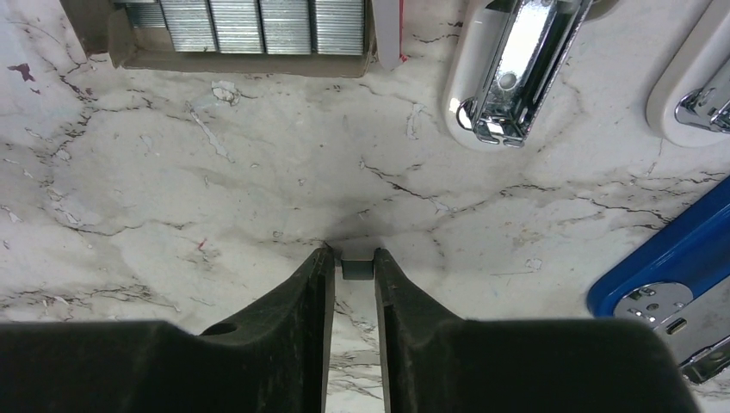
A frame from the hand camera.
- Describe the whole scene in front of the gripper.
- Two black gripper fingers reach in over a pale, marble-patterned surface with dark veins. An open box holding rows of silvery staples sits at the top left, with parts of white staplers at the top right. A blue object with metal parts is at the right edge.
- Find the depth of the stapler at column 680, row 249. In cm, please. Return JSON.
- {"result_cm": 13.2}
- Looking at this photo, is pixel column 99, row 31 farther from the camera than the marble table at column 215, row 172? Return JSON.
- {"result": false}
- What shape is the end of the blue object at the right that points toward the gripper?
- It is rounded.
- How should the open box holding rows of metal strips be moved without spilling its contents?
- Keep it level with the open side facing up and move it gently.
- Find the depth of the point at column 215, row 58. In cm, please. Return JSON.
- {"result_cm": 10.2}
